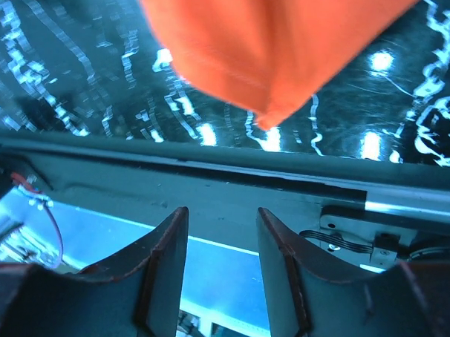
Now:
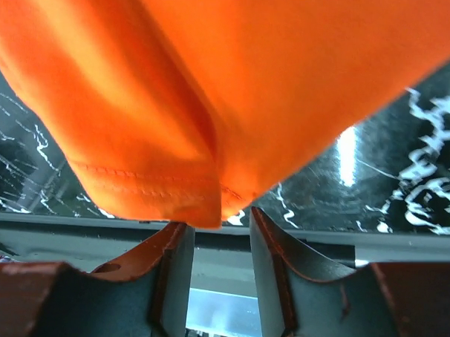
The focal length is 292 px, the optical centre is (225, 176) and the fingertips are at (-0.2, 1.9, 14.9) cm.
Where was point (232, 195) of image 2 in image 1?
[276, 105]
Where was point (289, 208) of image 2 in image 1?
[319, 130]
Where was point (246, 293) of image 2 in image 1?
[253, 248]
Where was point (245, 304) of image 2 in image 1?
[251, 268]
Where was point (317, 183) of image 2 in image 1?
[345, 101]
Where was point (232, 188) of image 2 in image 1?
[277, 95]
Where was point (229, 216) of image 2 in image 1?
[269, 126]
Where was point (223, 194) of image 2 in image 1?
[269, 102]
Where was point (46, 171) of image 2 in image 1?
[122, 82]
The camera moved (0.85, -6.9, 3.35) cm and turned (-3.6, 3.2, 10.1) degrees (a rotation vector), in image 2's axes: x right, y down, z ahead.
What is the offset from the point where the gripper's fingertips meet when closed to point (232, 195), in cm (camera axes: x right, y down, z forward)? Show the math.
Same point in image 1: (276, 105)
Lens distortion: small
Without the rotation = (276, 105) rotated by (3.6, -3.2, -10.1) degrees = (245, 79)
Parallax in y = 79 − 195 = -116 px
Pixels from centre = 79 − 176 = -97 px
Depth = (focal length × move down − pixels from centre × move ahead) / parallax = (292 × (-6.9) − (-97) × 3.35) / (-116) = (-2014.8 − (-324.95)) / (-116) = -1689.85 / (-116) = 14.6 cm
Right of the camera = (x − centre x) × depth / focal length = (232 − 225) × 14.6 / 292 = 0.4 cm
Down from the camera = (y − centre y) × depth / focal length = (195 − 176) × 14.6 / 292 = 0.9 cm
Offset = (right, down, depth) − fingertips = (0.4, 0.9, 14.6) − (-0.2, 1.9, 14.9) = (0.6, -1.0, -0.3) cm
Between the fingers? yes
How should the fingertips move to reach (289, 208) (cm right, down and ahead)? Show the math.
Same point in image 1: (319, 130)
Lens distortion: small
Without the rotation = (319, 130) rotated by (3.6, -3.2, -10.1) degrees = (291, 98)
Parallax in y = 98 − 208 = -110 px
Pixels from centre = 98 − 176 = -78 px
Depth = (focal length × move down − pixels from centre × move ahead) / parallax = (292 × (-6.9) − (-78) × 3.35) / (-110) = (-2014.8 − (-261.3)) / (-110) = -1753.5 / (-110) = 15.9 cm
Right of the camera = (x − centre x) × depth / focal length = (289 − 225) × 15.9 / 292 = 3.5 cm
Down from the camera = (y − centre y) × depth / focal length = (208 − 176) × 15.9 / 292 = 1.7 cm
Offset = (right, down, depth) − fingertips = (3.5, 1.7, 15.9) − (-0.2, 1.9, 14.9) = (3.7, -0.2, 1.0) cm
Between the fingers? maybe
